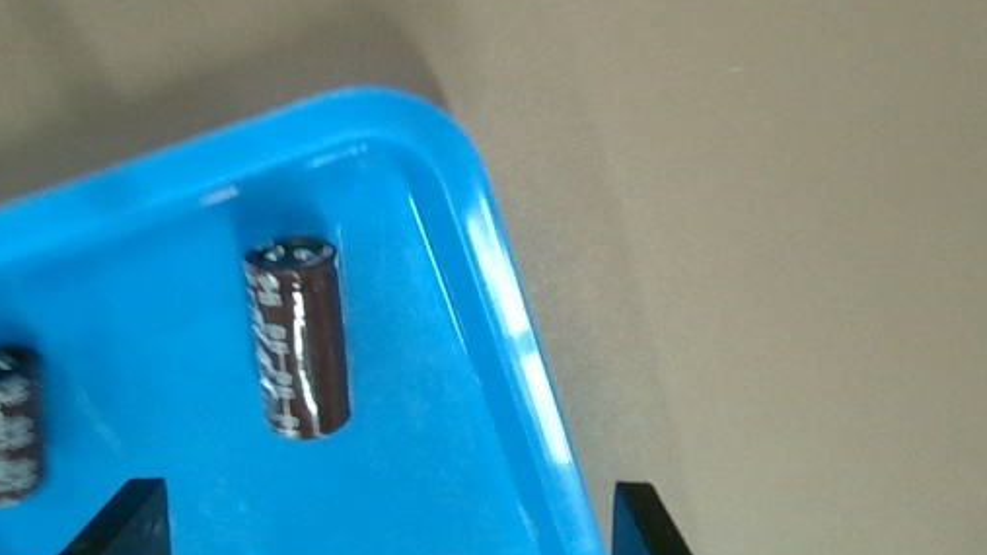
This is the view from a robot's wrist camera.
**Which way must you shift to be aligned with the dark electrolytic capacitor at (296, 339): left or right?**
I'm going with left.

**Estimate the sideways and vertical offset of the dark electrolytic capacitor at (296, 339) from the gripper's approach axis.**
Shift 3.4 cm to the left and 2.5 cm up.

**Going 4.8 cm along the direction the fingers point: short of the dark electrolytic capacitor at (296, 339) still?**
Yes.

